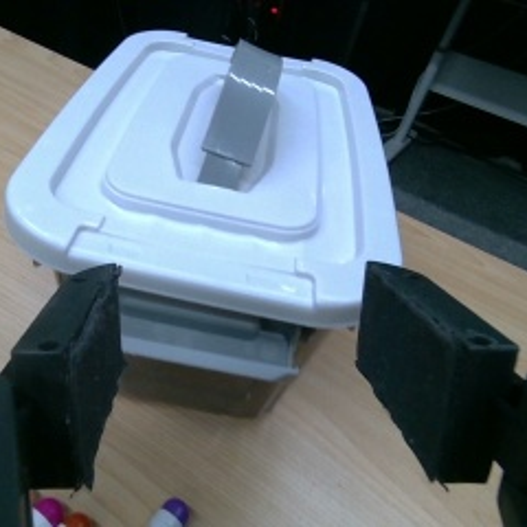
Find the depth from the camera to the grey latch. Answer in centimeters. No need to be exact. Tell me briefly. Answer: 23 cm from the camera.
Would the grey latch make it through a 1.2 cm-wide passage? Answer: nope
